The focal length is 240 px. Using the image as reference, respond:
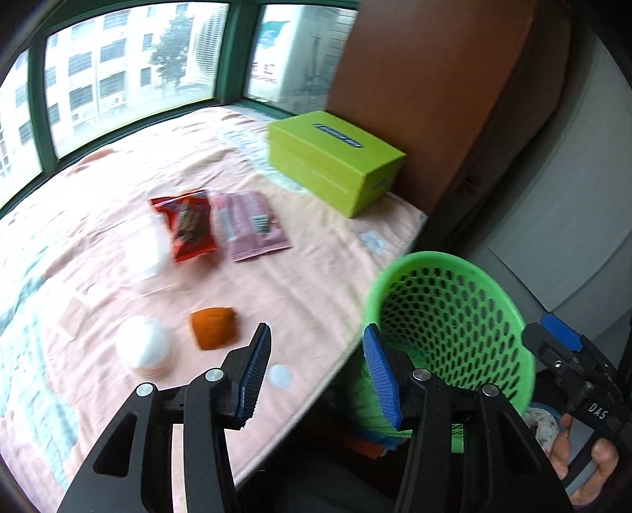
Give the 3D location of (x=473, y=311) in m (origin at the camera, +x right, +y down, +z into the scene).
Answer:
(0.261, 0.070, 0.336)

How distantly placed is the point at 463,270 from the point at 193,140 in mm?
600

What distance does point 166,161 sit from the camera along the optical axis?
1.259 feet

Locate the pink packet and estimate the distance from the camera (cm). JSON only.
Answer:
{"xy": [251, 225], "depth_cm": 30.2}

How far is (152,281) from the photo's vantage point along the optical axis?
0.780ft

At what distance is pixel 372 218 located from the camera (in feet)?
1.29

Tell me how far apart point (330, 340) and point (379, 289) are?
0.08 m

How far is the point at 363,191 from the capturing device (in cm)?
34.8

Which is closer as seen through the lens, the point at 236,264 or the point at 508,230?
the point at 236,264

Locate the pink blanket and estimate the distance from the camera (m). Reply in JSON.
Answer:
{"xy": [300, 284], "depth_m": 0.282}

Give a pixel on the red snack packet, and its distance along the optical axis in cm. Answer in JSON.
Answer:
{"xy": [188, 225], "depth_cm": 24.4}

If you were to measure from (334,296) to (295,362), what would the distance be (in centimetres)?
9.2

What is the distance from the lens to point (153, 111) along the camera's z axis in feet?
1.63

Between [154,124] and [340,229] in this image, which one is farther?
[154,124]

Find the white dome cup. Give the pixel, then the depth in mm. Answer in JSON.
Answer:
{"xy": [144, 349], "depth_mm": 189}

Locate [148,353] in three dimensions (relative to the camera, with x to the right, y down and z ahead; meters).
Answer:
(-0.165, 0.084, 0.189)

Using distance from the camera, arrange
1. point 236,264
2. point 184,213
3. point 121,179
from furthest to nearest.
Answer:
point 121,179 > point 236,264 > point 184,213

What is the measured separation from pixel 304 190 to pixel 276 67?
0.78m

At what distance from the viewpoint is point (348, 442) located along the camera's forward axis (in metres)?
0.38

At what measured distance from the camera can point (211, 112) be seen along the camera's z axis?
574mm

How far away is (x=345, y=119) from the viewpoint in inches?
16.75
